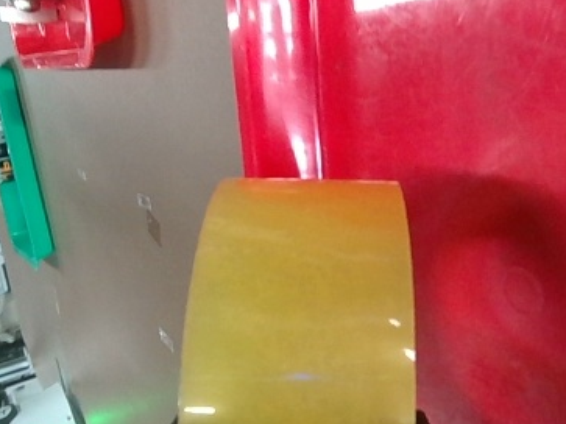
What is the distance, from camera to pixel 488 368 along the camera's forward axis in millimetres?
210

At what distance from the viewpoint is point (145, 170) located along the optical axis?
19.97 inches

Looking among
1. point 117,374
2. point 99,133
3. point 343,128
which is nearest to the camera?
point 343,128

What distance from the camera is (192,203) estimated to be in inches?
17.05

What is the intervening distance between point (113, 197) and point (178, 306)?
16.0 cm

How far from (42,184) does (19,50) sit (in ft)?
0.95

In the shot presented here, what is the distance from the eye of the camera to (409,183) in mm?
227

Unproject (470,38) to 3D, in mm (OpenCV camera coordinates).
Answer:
(59, -55, 187)

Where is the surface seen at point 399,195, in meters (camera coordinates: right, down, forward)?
(0.031, -0.004, 0.158)

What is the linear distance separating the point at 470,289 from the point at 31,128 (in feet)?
2.73

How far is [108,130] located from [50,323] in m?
0.79

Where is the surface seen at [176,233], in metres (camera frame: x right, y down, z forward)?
(-0.080, 0.016, 0.473)

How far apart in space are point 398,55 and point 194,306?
127 mm

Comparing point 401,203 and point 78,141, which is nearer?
point 401,203

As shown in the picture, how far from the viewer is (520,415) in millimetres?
201

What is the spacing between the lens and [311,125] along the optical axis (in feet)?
0.88

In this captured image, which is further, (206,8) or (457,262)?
(206,8)

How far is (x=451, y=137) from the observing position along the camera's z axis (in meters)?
0.20

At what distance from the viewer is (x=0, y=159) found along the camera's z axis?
1097 mm

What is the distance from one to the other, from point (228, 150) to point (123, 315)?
0.38 metres

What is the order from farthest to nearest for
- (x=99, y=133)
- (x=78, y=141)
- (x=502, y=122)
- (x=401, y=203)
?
(x=78, y=141) → (x=99, y=133) → (x=502, y=122) → (x=401, y=203)

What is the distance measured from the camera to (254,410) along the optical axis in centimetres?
12.9

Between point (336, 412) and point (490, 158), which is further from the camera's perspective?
point (490, 158)
